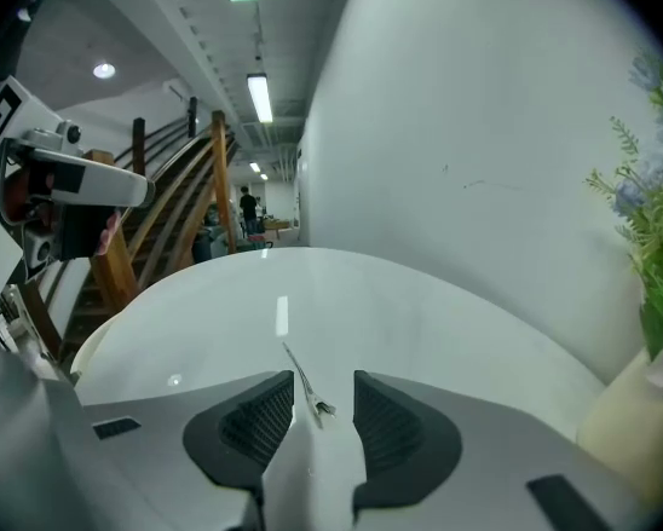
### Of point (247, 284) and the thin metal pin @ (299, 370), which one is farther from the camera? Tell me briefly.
Looks like point (247, 284).

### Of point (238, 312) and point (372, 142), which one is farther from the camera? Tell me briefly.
Looks like point (372, 142).

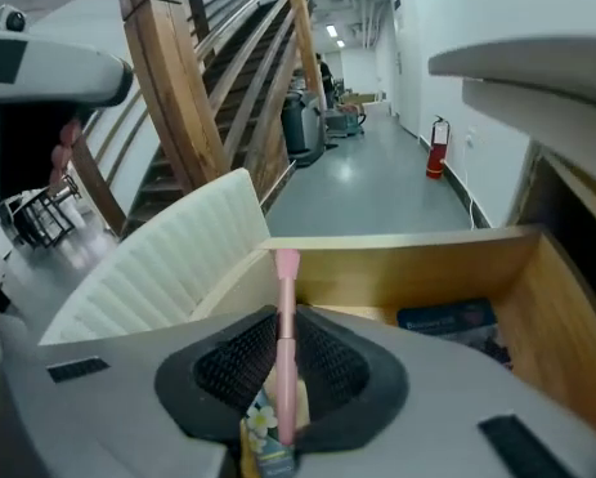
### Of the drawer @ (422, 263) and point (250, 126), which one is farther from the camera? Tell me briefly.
Looks like point (250, 126).

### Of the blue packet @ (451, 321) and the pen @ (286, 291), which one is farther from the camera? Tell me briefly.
Looks like the blue packet.

